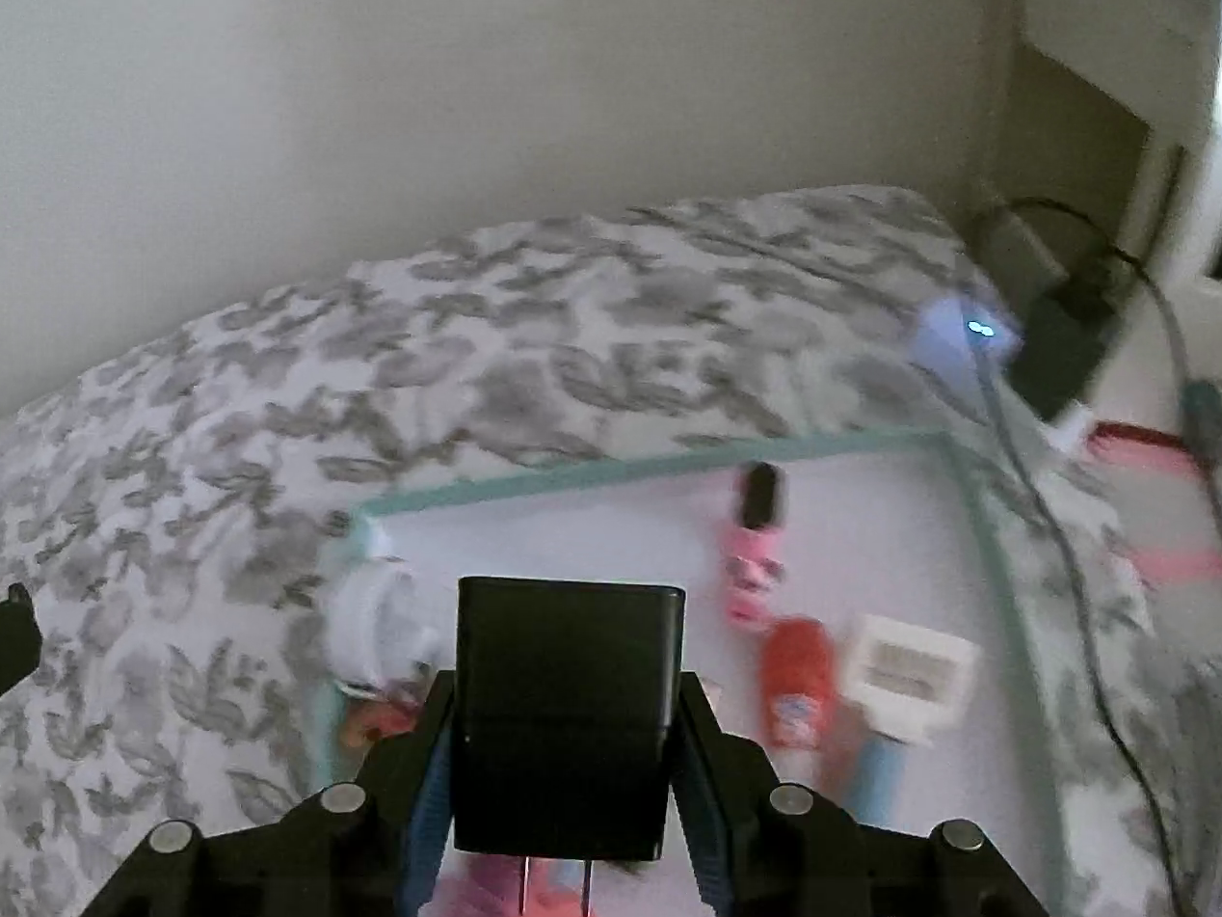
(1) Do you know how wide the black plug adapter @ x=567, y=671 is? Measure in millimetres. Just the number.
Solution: 37
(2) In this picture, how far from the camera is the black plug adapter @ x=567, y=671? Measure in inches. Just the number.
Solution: 3.9
